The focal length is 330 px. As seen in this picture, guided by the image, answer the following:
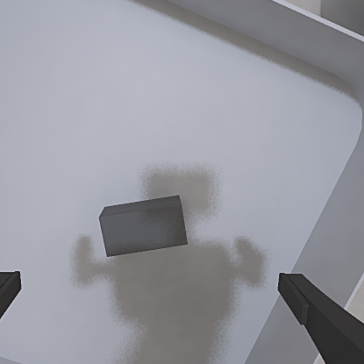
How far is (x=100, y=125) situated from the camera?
236 millimetres

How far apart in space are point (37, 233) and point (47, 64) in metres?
0.125

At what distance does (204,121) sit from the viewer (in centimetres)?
24.1

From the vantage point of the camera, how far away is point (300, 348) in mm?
227

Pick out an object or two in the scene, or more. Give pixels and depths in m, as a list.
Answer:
- bin (132, 114): 0.236 m
- block (143, 225): 0.225 m

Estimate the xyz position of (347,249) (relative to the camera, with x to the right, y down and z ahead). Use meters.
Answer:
(0.106, 0.043, 0.220)

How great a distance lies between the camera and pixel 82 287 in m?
0.261

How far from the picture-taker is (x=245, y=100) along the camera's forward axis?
0.240 m

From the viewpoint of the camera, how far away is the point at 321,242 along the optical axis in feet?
0.814

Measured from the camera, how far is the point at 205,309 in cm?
27.2

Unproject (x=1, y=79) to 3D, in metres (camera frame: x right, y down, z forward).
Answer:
(-0.127, -0.072, 0.224)

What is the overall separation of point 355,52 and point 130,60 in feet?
0.456

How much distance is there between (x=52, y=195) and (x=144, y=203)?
0.070 m

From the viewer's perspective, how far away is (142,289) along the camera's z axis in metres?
0.264

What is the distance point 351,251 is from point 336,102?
10.6 centimetres
